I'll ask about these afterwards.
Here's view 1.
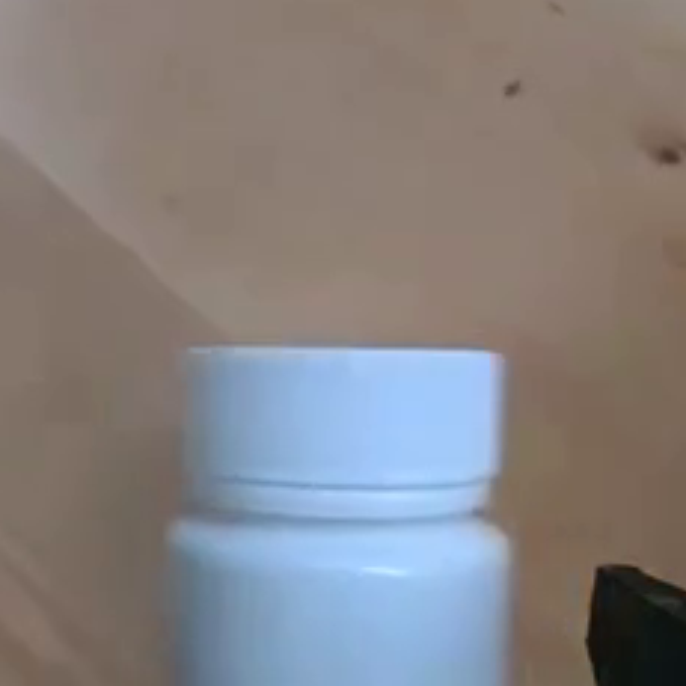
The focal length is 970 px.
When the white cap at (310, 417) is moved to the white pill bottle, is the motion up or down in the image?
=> Down
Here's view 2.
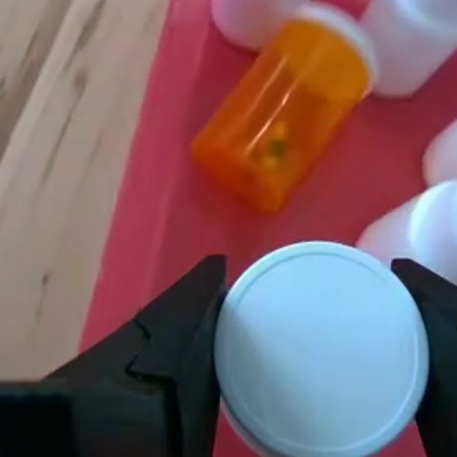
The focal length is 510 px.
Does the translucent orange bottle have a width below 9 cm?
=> Yep
